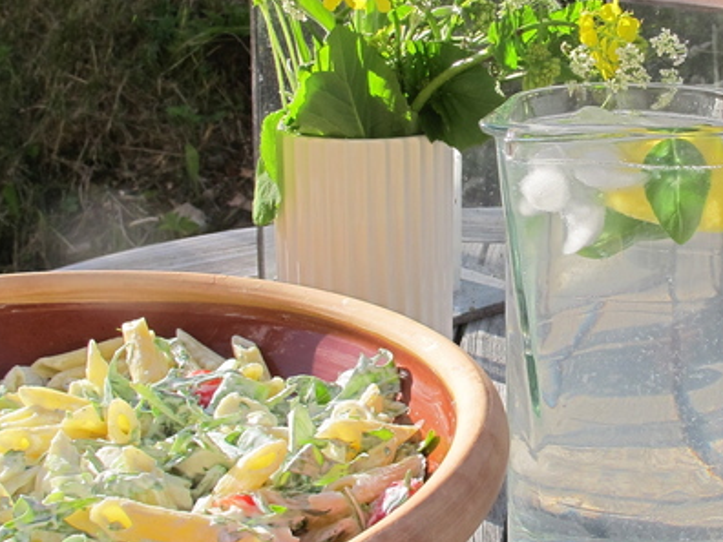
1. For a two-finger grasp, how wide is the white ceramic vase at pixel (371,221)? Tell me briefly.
Around 10.1 cm across.
